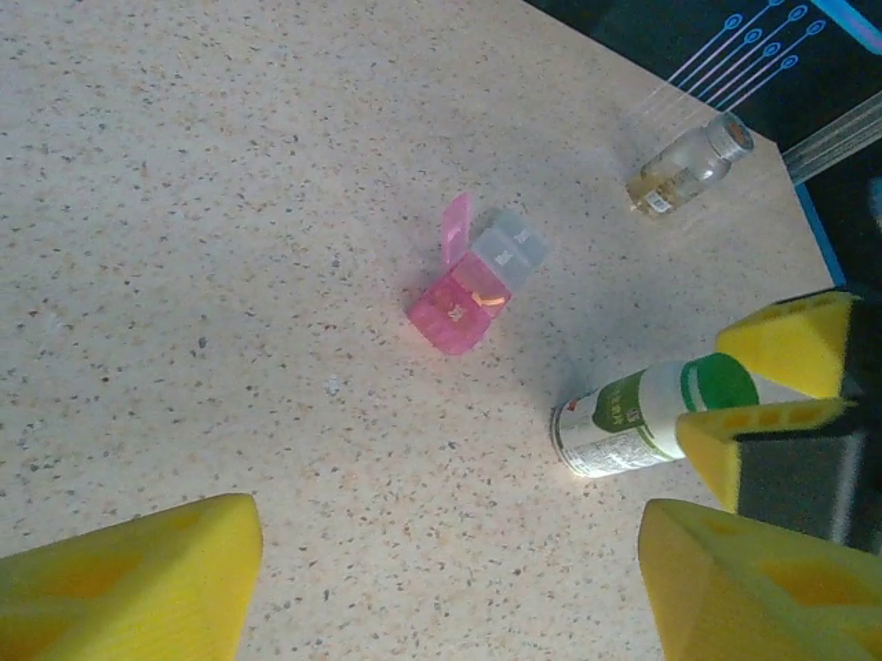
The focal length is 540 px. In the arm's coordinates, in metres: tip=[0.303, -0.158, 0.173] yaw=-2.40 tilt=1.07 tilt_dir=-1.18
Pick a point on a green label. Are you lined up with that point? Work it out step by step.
Green label: pixel (616, 412)
Going straight down, the gripper lands at: (236, 573)
Offset right in the picture ≈ 0.170 m
Offset up in the picture ≈ 0.083 m
Picture right, in the arm's axes = (cos(yaw), sin(yaw)) = (cos(-2.40), sin(-2.40)) = (-0.737, -0.675)
Picture up, in the arm's axes = (-sin(yaw), cos(yaw)) = (0.675, -0.737)
Move = offset right * picture right + offset up * picture up = 0.170 * (-0.737, -0.675) + 0.083 * (0.675, -0.737) = (-0.069, -0.176) m
Goal = tip + move = (0.303, -0.158) + (-0.069, -0.176) = (0.234, -0.334) m
Length of the move = sqrt((-0.069)^2 + (-0.176)^2) = 0.189 m
Lined up (within 0.02 m)? 0.189 >= 0.02, so no
